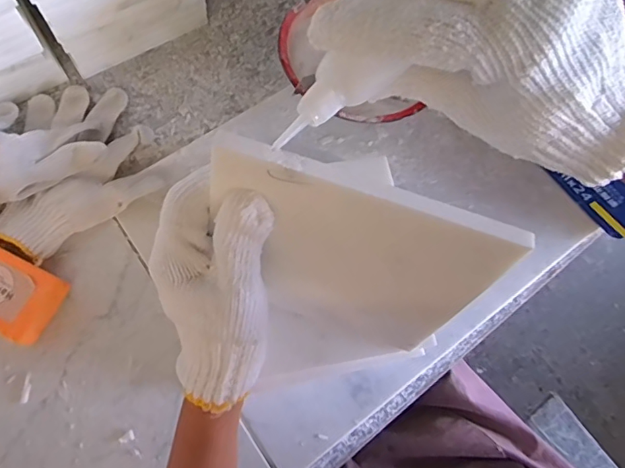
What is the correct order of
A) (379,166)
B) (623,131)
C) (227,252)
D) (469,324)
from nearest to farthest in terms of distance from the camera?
(623,131) < (227,252) < (379,166) < (469,324)

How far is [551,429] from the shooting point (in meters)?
0.605

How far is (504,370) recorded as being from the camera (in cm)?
125.5

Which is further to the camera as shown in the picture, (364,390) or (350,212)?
(364,390)

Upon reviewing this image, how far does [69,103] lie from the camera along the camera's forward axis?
0.478 metres

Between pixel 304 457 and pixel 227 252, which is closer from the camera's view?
pixel 227 252

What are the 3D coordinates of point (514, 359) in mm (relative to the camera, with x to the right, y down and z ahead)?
(503, 314, 1266)

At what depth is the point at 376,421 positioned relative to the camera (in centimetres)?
43.5

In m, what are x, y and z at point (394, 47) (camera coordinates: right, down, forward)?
(0.032, -0.075, 0.193)

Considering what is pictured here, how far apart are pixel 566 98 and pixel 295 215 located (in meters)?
0.129

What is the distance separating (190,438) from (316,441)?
0.159 m

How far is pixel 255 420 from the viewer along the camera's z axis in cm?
41.0

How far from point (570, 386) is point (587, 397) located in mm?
43

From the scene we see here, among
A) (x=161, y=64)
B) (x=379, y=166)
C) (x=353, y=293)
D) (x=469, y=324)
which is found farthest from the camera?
(x=161, y=64)

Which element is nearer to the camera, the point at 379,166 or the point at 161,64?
the point at 379,166

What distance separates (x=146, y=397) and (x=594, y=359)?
122.3 cm

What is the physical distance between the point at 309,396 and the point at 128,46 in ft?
1.316

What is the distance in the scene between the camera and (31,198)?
43.1cm

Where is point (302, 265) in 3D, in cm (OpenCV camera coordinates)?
(-0.7, 1.9, 29.1)

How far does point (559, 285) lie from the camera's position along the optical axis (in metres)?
1.334

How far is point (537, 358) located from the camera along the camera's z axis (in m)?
1.269

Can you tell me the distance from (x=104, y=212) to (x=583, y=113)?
38.5cm

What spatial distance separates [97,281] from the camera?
0.429 metres
